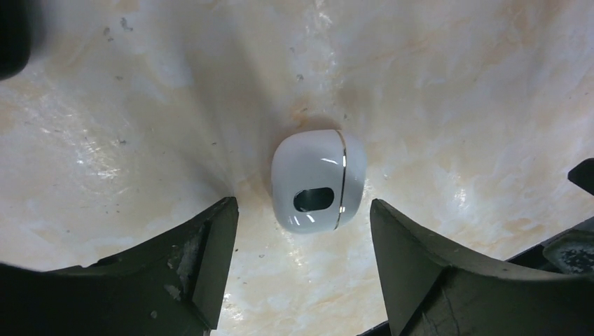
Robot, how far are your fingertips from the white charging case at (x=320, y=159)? Roughly 3.1 cm
